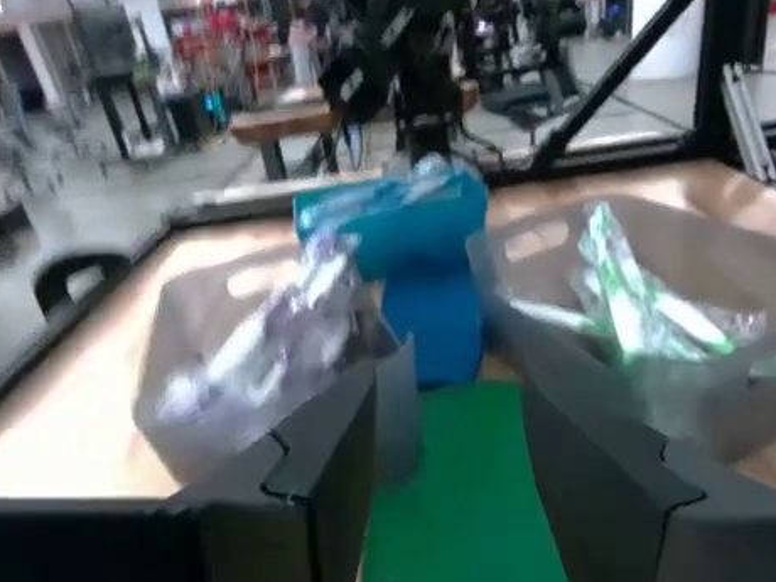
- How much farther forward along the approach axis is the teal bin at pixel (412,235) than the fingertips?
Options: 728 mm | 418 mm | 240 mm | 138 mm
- 418 mm
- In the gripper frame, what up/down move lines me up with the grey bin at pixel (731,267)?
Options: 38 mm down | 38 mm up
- 38 mm down
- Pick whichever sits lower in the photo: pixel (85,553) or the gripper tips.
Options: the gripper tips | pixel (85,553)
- pixel (85,553)
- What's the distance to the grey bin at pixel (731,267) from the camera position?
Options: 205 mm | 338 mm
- 338 mm
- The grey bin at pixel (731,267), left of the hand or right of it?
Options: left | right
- right
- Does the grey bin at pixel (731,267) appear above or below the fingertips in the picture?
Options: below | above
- above
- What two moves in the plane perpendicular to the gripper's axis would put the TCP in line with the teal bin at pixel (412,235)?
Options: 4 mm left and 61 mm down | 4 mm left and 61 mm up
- 4 mm left and 61 mm down
